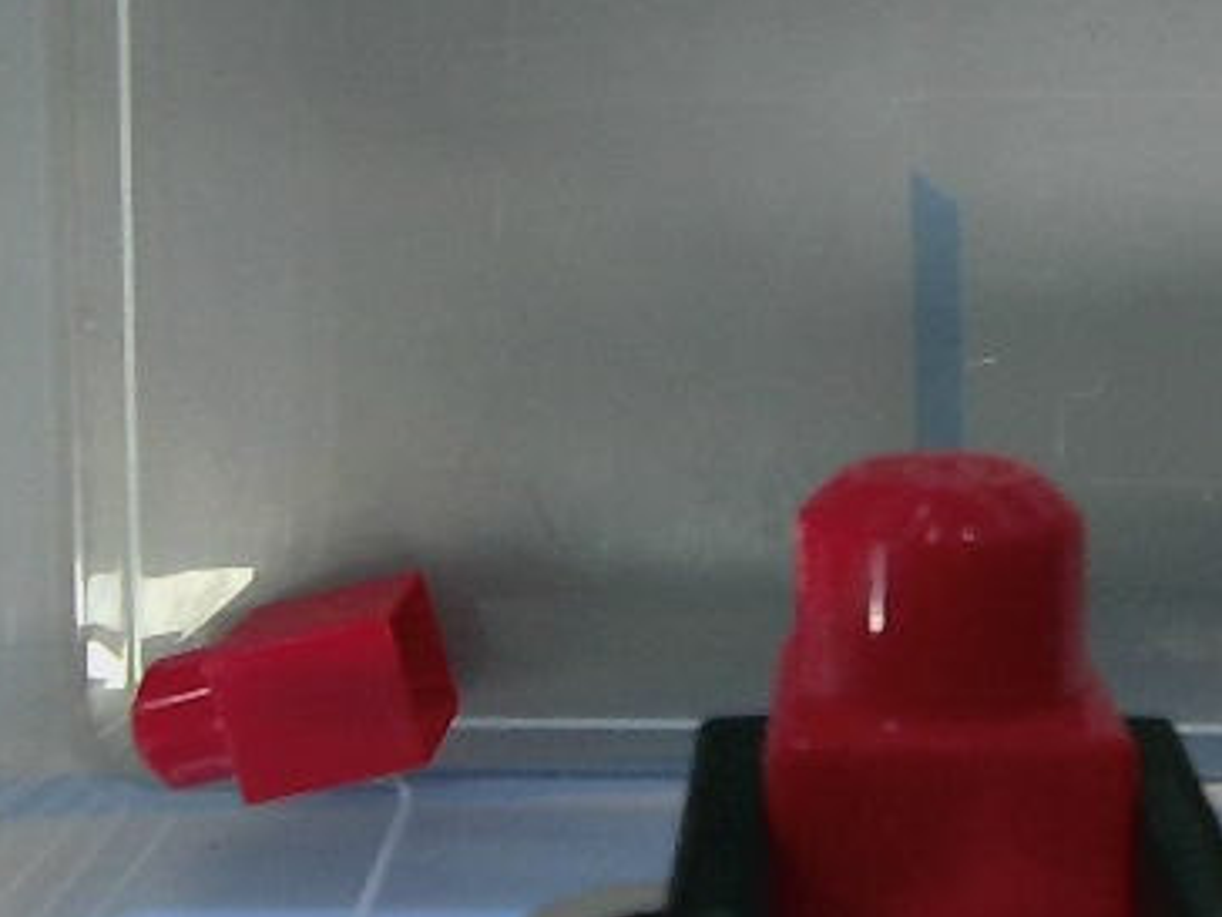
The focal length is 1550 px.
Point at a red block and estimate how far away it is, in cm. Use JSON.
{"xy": [327, 686], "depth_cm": 29.8}
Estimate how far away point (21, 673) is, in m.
0.328
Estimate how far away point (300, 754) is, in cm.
29.8
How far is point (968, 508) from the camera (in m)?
0.145
